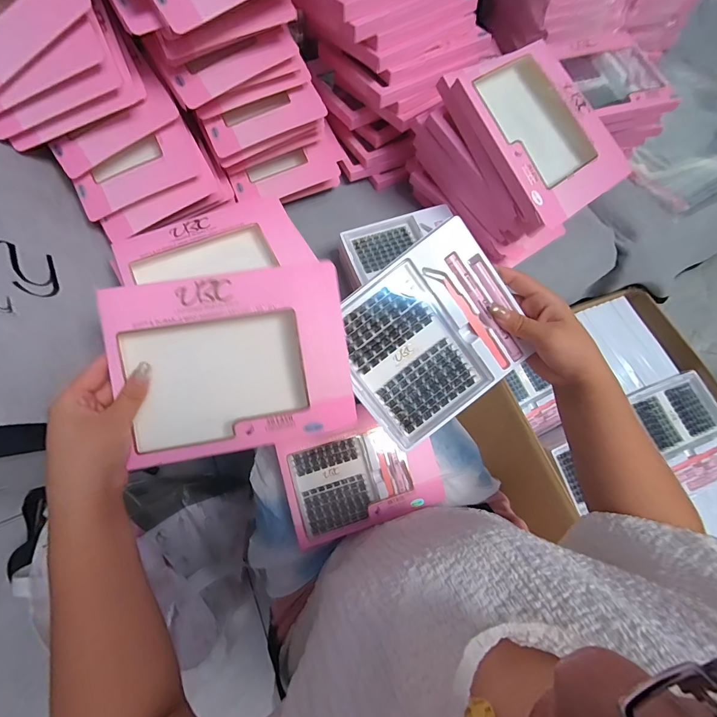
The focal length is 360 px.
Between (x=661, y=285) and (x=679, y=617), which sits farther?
(x=661, y=285)

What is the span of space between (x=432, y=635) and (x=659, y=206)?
75.9cm

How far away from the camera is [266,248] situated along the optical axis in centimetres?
43.6

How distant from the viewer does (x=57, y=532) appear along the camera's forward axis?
268mm

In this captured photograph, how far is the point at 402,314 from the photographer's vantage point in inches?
13.60

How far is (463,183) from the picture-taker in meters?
0.490

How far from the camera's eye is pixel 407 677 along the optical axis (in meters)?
0.216

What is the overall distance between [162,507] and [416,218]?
2.218 feet

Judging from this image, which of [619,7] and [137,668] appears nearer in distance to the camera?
[137,668]

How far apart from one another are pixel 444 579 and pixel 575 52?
76.0 cm

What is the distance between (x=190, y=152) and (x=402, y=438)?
1.504 feet

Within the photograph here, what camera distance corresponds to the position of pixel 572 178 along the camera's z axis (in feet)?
1.657

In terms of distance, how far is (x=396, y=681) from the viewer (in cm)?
21.5

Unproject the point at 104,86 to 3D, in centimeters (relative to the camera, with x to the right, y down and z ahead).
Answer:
(-29.2, -31.4, 40.7)

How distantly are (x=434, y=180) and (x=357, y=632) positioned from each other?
1.823ft

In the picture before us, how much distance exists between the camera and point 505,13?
69.9 cm

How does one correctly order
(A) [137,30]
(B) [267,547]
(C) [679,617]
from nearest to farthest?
(C) [679,617] → (A) [137,30] → (B) [267,547]

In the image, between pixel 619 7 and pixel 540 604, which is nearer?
pixel 540 604

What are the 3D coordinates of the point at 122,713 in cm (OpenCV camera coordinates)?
(-17.6, 26.4, 27.3)

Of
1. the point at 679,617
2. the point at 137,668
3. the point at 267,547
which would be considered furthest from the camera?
the point at 267,547

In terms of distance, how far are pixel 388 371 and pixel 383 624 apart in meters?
0.199

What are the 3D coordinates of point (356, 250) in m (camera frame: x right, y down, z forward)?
(-0.003, -0.156, 0.513)

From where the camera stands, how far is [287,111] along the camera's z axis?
0.486 metres
